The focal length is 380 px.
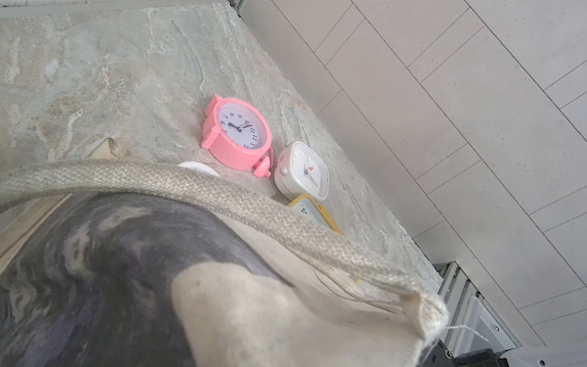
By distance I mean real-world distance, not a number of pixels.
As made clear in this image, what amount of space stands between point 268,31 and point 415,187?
442 millimetres

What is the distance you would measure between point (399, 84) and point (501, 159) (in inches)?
8.58

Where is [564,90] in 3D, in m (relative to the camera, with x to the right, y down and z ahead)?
(0.415, -0.134, 0.629)

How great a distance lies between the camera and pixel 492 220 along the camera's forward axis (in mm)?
748

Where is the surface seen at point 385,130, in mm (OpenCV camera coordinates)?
(180, -100, 784)

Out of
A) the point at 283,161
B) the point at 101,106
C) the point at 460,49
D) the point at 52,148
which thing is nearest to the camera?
the point at 52,148

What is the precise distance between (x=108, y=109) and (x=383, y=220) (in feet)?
1.679

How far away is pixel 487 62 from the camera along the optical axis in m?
0.662

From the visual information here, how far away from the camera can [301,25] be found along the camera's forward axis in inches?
31.11

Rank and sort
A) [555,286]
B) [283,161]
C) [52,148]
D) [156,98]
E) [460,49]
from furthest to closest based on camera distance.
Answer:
[555,286] → [460,49] → [283,161] → [156,98] → [52,148]

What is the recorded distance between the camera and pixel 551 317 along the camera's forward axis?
761 millimetres

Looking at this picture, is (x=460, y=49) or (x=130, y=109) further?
(x=460, y=49)

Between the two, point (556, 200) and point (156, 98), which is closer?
point (156, 98)

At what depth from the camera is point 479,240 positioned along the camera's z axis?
2.538ft

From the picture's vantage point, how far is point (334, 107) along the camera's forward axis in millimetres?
818

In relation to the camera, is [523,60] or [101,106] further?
[523,60]

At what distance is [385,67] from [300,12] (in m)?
0.205

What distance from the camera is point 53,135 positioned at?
417mm

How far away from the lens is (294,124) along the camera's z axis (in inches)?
28.22

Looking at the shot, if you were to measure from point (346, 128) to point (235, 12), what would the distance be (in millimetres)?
331

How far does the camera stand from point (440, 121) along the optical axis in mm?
730

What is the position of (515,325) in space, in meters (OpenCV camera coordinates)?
(0.438, 0.265, 0.799)

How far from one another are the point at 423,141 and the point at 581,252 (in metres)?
0.311
